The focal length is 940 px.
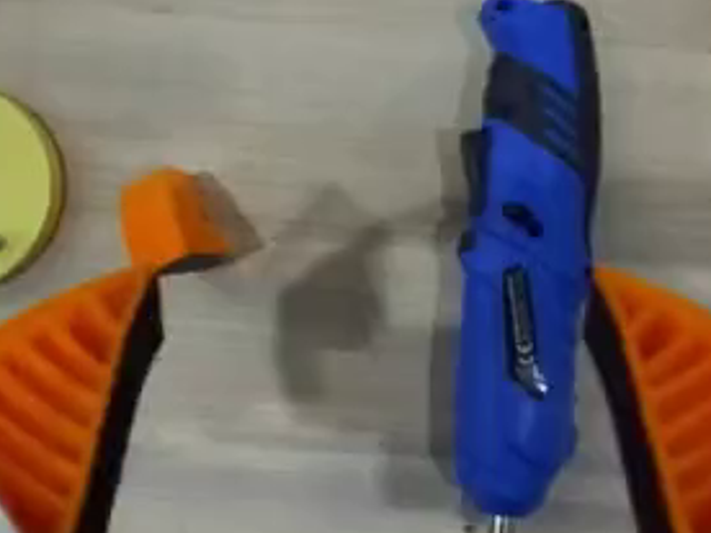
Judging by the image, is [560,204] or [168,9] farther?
[168,9]

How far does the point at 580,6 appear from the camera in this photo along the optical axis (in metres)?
0.37

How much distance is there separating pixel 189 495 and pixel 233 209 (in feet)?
0.41

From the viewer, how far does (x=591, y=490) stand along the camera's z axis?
404 mm

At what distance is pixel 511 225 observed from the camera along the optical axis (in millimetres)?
364

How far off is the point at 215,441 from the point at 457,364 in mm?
112

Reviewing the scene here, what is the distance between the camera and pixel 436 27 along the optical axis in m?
0.40

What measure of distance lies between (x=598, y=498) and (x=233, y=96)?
232 millimetres

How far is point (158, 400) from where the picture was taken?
40.8 centimetres

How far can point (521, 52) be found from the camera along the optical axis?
1.199 feet

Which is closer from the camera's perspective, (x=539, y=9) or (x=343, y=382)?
(x=539, y=9)

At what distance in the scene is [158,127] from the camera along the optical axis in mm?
405

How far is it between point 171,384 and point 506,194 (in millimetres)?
165

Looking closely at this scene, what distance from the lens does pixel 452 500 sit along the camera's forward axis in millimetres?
406

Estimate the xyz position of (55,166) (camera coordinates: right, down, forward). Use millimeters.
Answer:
(-127, -43, 397)

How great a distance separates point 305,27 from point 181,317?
0.14 metres

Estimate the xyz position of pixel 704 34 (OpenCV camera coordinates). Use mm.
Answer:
(148, -99, 397)

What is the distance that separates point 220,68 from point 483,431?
0.616 ft

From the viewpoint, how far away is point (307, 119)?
0.40m

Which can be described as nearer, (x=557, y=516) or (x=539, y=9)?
(x=539, y=9)

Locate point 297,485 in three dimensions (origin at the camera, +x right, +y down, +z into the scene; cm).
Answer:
(-2.5, 9.4, 40.8)
